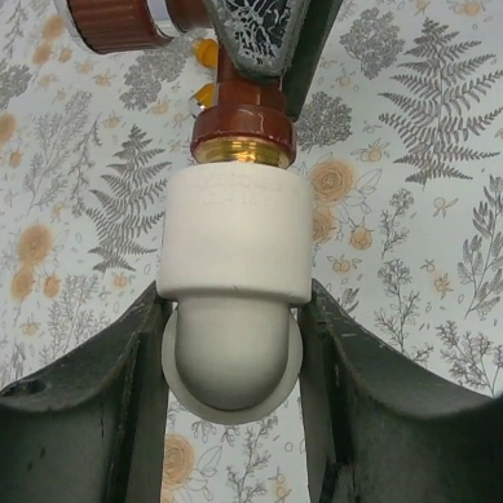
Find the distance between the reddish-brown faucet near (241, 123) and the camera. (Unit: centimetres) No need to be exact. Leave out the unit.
12
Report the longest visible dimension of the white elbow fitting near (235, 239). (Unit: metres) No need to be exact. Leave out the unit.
0.06
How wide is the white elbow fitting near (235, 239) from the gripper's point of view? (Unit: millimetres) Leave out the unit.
35
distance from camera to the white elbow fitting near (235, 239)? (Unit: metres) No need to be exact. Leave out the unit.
0.11
